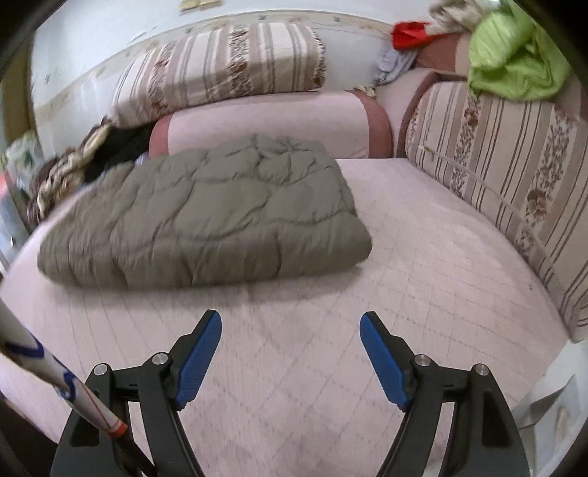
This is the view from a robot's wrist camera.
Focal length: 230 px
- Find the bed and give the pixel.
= (423,239)
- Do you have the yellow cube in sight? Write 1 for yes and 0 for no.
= 0
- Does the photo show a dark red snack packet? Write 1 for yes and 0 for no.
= 0
